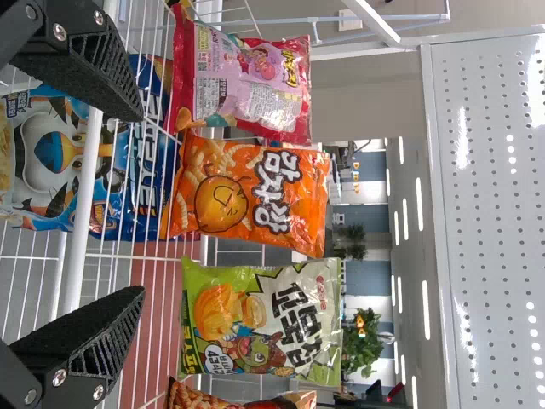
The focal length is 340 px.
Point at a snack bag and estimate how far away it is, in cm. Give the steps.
Location: (254, 319)
Edge pixels: (182, 318), (340, 322)
Size in the image = sqrt((340 - 182)^2 + (322 - 318)^2) = 158 px
Actual size: about 20.9 cm
Distance = focal length * actual size / size in the image = 340 * 20.9 / 158 = 45.0 cm
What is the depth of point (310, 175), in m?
0.482
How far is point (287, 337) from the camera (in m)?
0.428
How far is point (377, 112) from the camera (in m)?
1.907
